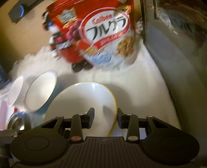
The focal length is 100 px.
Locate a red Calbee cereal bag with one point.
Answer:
[106,32]

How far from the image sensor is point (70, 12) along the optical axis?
0.164m

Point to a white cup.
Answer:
(15, 90)

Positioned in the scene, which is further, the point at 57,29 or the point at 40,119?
the point at 40,119

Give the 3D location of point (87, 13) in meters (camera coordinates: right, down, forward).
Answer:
(-0.041, -0.176, 0.179)

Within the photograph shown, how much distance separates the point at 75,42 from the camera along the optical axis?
0.702ft

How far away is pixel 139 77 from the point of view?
0.817 feet

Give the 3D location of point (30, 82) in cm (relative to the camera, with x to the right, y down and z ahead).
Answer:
(-35.5, -2.2, 36.2)

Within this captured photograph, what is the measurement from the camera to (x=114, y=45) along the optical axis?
22.9 cm

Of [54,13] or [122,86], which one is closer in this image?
[54,13]

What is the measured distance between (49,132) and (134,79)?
9.24 inches

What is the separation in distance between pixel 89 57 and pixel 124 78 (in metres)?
0.112

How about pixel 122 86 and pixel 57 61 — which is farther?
pixel 57 61

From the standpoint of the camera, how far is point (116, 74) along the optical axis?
0.277 meters

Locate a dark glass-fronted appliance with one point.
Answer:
(174,51)

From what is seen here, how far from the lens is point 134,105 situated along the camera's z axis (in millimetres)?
210

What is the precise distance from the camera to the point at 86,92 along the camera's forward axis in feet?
0.545

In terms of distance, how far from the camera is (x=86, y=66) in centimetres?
32.7

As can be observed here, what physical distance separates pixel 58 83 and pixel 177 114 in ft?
0.916

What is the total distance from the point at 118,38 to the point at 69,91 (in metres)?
0.176
